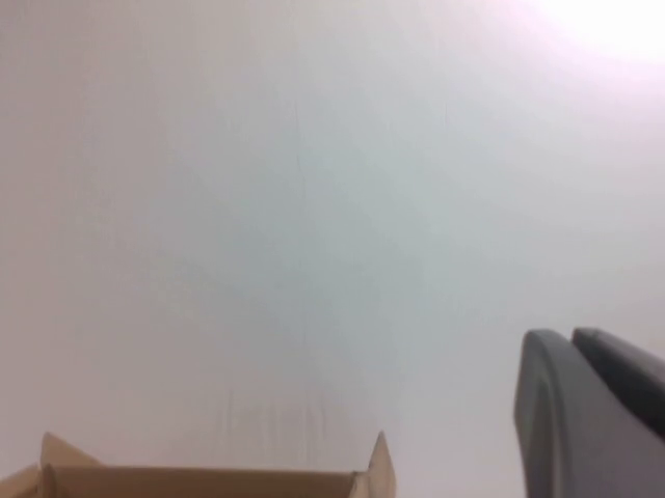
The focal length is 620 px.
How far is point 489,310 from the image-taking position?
1.977 feet

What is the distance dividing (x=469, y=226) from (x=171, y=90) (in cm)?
32.5

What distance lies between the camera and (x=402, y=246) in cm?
61.0

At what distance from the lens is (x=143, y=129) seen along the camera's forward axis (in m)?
0.632

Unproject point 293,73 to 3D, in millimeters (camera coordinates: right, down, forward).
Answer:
(-30, -182, 624)

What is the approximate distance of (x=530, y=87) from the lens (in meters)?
0.608

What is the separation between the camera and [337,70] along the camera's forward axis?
24.46 inches

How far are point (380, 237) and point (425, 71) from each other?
16.9 cm

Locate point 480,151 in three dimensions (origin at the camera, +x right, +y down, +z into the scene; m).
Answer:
(0.152, -0.101, 0.609)

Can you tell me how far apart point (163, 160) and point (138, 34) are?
0.425ft

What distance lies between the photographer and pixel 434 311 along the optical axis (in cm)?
60.6

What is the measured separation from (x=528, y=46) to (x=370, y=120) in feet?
0.549

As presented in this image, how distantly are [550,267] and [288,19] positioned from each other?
354 millimetres

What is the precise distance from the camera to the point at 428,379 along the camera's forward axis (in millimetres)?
604

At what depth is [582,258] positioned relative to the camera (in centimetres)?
59.9

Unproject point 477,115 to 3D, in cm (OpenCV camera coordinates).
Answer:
(15.0, -13.7, 61.1)

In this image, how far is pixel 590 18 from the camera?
1.993 feet
